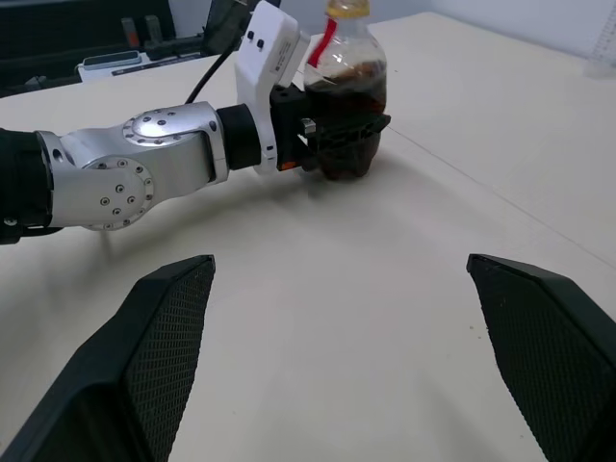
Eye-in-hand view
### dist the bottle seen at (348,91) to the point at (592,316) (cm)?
26.8cm

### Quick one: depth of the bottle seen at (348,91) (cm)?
30.3cm

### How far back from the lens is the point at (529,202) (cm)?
33.4cm

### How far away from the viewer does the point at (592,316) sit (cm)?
6.5cm

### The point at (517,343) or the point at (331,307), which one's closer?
the point at (517,343)

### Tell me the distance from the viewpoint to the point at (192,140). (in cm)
27.1cm

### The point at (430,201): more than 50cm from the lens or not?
no

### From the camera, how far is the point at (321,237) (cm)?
30.6cm

